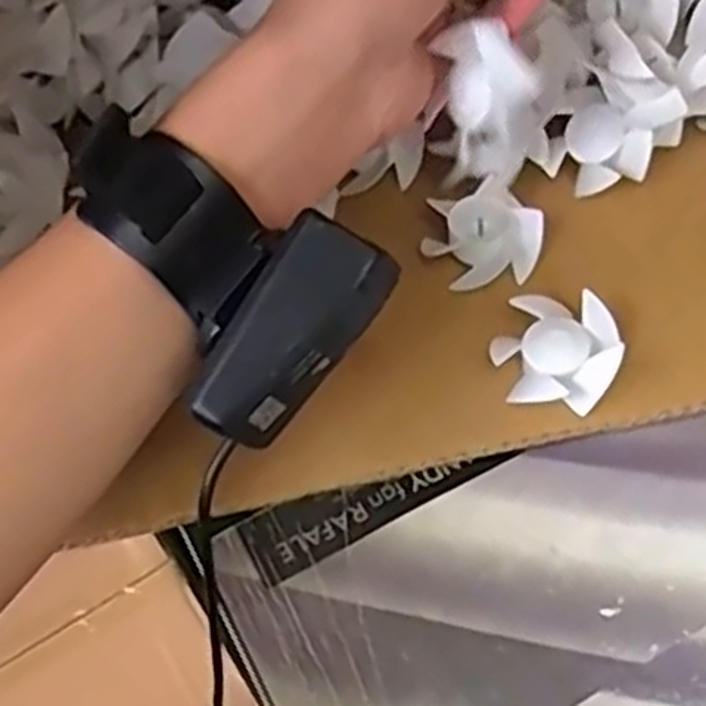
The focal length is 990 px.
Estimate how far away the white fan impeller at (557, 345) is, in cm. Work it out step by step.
Endpoints: (488, 352), (625, 352)
Actual size ≈ 4.9 cm
Size in the image = 625 - 488 = 137 px
Distance = focal length * actual size / size in the image = 990 * 4.9 / 137 = 35.4 cm
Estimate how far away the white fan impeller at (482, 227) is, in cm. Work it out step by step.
Endpoints: (420, 242), (542, 242)
Actual size ≈ 4.7 cm
Size in the image = 542 - 420 = 122 px
Distance = focal length * actual size / size in the image = 990 * 4.7 / 122 = 38.1 cm
